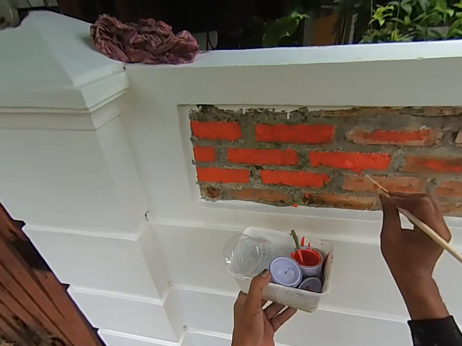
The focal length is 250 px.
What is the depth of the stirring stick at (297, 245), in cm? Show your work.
Edges: (293, 229), (300, 264)
Real span ≈ 6.9 cm
Span in the image = √((300 - 293)² + (264 - 229)²) = 36 px
Distance = focal length × real span / span in the image = 250 × 6.9 / 36 = 47.9 cm
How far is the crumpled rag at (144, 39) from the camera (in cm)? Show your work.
Edges: (90, 35), (198, 45)
Real span ≈ 22.2 cm
Span in the image = √((198 - 90)² + (45 - 35)²) = 108 px
Distance = focal length × real span / span in the image = 250 × 22.2 / 108 = 51.4 cm
